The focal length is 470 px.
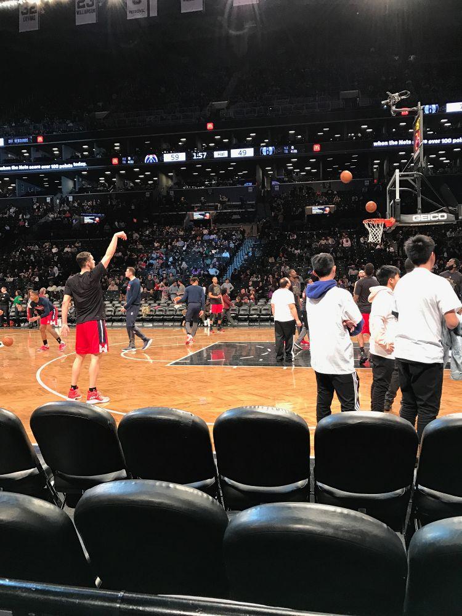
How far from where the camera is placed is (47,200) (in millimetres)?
36812

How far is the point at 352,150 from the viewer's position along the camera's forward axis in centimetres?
2891

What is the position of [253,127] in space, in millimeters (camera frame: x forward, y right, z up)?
(30188, 1458, 11684)

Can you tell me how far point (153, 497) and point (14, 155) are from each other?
41134 mm

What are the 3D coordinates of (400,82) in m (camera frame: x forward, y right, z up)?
(29.06, 10.56, 14.06)

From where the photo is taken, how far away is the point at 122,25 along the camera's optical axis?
84.6 ft

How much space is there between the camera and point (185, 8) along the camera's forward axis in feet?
59.3

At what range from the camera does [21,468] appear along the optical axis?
7.36 ft

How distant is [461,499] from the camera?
6.31 ft

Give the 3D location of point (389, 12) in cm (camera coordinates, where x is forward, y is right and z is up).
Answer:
(2655, 905, 1688)

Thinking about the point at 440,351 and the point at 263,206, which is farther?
the point at 263,206

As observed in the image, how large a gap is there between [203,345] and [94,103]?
101ft

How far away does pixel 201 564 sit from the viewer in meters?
1.23

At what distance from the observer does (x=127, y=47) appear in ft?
95.6

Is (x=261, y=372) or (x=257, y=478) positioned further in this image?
(x=261, y=372)

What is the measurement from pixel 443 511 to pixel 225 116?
31.1 metres

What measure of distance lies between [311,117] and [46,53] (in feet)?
57.5

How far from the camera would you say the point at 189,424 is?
1.96 m

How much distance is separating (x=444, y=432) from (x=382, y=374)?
2.93 metres

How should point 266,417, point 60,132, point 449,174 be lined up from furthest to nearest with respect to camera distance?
point 60,132
point 449,174
point 266,417

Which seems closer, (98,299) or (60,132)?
(98,299)

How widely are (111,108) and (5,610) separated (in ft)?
123

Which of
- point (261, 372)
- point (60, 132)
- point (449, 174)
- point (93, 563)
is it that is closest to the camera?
point (93, 563)
